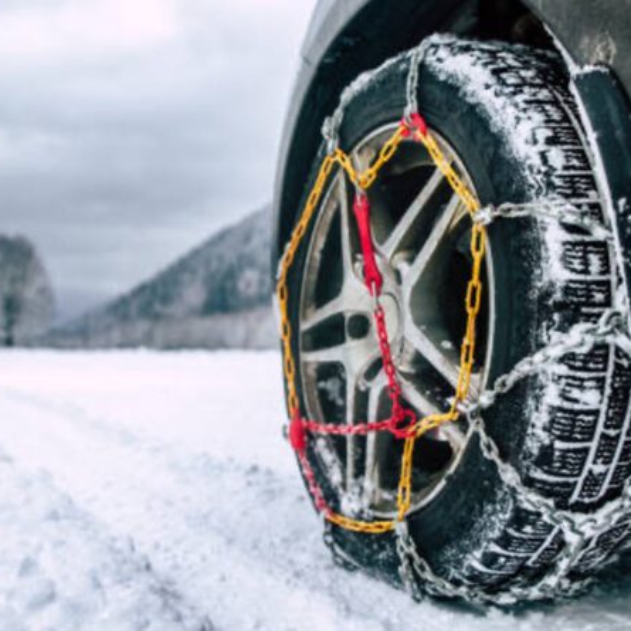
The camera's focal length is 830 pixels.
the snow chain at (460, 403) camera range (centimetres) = 97.0
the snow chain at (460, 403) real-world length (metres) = 0.610
